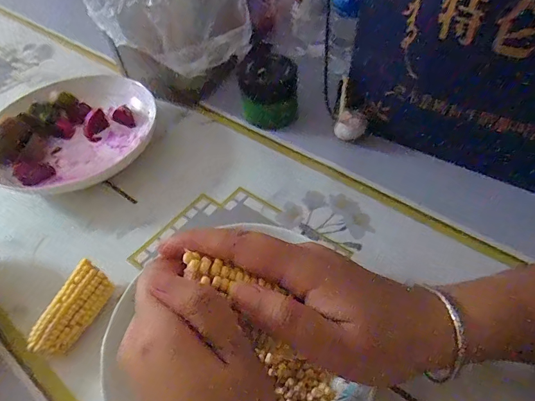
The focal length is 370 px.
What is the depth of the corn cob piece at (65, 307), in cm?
31.4
